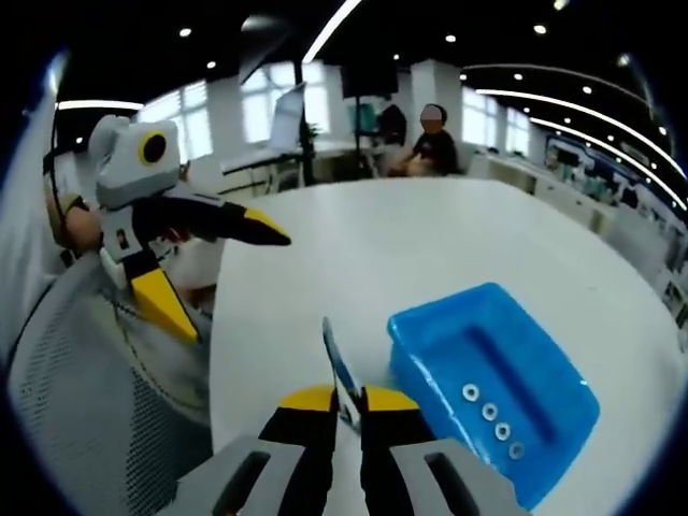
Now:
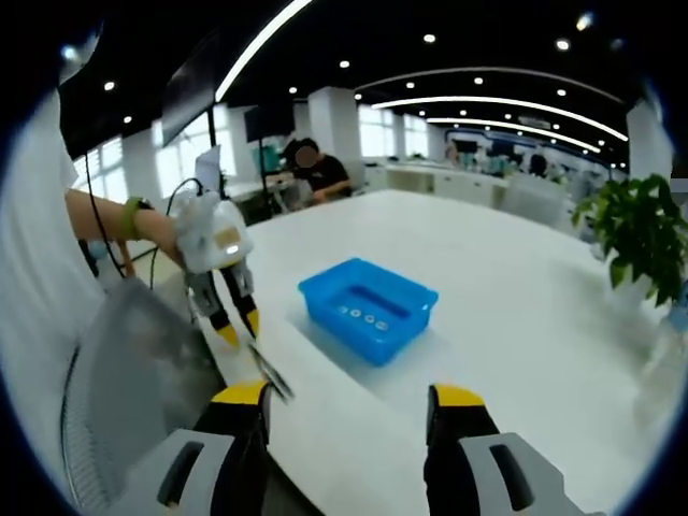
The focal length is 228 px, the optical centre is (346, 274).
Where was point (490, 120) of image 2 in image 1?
[593, 137]
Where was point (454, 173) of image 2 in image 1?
[556, 184]
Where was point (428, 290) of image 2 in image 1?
[589, 394]
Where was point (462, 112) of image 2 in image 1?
[567, 120]
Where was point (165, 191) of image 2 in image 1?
[250, 137]
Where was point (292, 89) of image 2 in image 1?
[395, 56]
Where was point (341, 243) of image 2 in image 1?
[451, 237]
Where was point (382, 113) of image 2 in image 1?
[486, 100]
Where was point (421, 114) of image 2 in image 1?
[526, 111]
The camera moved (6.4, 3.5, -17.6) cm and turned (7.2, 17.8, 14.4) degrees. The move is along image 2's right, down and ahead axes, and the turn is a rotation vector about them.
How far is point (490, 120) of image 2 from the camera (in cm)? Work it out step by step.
In image 1: (593, 137)
Lens distortion: too large to triangulate
Depth by eye ~ 369.3 cm
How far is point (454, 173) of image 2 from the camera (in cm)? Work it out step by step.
In image 1: (556, 184)
Lens distortion: too large to triangulate
Depth by eye ~ 234.5 cm
